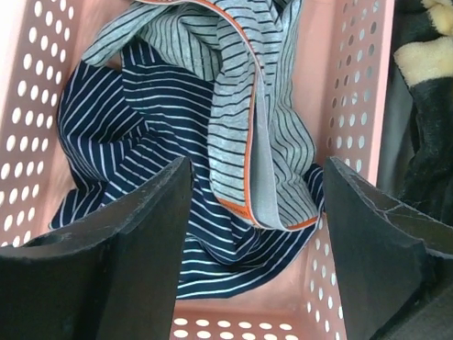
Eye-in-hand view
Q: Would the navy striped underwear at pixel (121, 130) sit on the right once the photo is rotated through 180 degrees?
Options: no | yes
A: yes
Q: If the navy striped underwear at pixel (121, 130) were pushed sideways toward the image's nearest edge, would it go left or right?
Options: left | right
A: left
